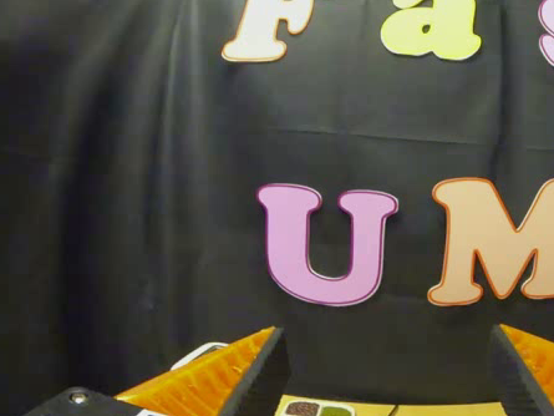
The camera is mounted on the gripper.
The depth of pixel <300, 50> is 83.8 centimetres.
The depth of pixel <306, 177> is 82.0 centimetres.
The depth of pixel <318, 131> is 81.1 centimetres.
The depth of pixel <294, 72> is 84.0 centimetres.
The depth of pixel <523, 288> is 68.0 centimetres.
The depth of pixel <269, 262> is 85.9 centimetres.
